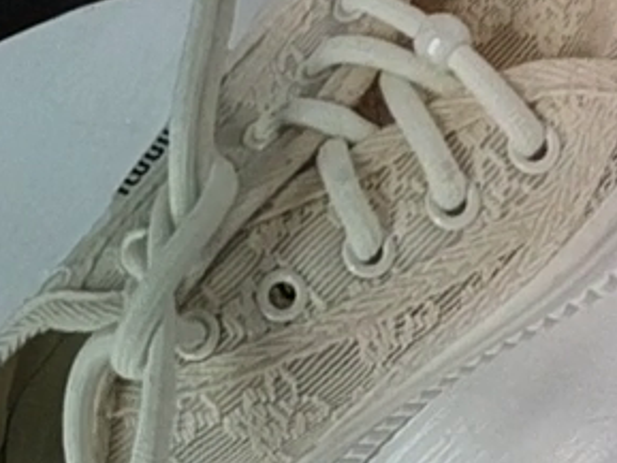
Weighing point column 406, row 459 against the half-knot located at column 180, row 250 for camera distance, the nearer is the half-knot located at column 180, row 250.
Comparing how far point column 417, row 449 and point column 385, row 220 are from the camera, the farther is point column 417, row 449.
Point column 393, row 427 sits 0.165 m from the camera.
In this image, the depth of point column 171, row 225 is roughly 0.119 m.
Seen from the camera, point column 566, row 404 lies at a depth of 0.154 m.
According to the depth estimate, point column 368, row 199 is 0.123 m from the camera.
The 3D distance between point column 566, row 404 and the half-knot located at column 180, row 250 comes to 0.093 m.
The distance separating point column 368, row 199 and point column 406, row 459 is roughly 0.077 m.
